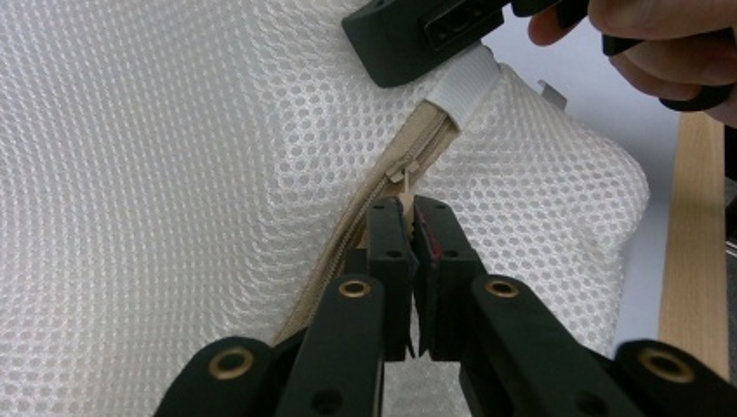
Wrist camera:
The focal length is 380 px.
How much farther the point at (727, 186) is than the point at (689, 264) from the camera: 40 millimetres.
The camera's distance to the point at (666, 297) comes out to 188 millimetres.
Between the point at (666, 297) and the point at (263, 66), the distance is 216 millimetres.
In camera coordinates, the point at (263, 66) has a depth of 125 millimetres.
